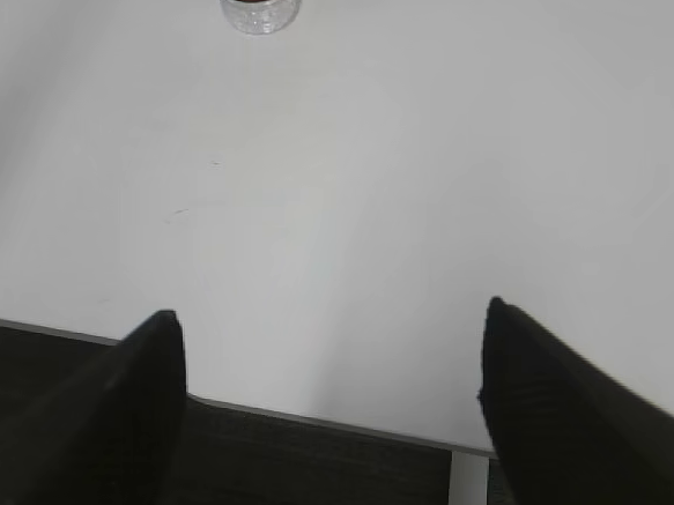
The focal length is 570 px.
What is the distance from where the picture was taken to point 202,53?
46.2cm

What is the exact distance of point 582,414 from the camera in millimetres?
80

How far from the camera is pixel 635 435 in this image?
2.94 inches

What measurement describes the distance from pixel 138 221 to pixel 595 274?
29.8cm

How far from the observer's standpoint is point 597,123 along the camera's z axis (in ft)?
1.380

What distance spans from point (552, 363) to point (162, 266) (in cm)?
30.8

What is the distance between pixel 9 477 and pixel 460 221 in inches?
13.28

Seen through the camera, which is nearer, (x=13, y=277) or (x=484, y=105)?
(x=13, y=277)

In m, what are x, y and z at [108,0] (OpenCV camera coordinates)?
(-0.203, -0.223, 0.496)

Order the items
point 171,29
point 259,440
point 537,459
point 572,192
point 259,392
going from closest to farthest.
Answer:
point 537,459 → point 259,392 → point 572,192 → point 171,29 → point 259,440

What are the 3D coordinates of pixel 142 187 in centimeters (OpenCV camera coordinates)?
(-13.5, -4.5, 39.5)

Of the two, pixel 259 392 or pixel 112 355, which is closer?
pixel 112 355

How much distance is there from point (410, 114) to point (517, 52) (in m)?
0.114

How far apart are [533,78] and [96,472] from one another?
1.453ft

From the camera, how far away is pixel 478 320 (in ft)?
1.127

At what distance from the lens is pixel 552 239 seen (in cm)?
37.1

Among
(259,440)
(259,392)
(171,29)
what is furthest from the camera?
(259,440)

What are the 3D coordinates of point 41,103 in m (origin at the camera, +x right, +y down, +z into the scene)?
(-0.227, -0.115, 0.435)

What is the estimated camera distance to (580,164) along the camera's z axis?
15.79 inches

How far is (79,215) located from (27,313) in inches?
2.85

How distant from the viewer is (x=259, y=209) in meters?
0.385

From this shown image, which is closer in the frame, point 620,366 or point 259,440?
point 620,366

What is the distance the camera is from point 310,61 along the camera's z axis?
17.99 inches
